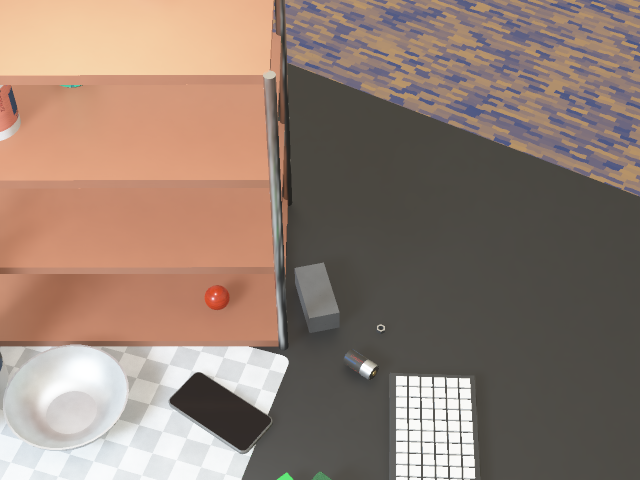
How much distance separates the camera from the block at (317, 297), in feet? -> about 5.7 feet
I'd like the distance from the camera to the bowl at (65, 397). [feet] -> about 5.4 feet
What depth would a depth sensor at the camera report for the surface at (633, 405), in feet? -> about 5.4 feet
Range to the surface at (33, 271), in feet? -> about 5.2 feet
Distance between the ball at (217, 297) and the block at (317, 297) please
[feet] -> about 0.5 feet
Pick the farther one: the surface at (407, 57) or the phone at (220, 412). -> the surface at (407, 57)
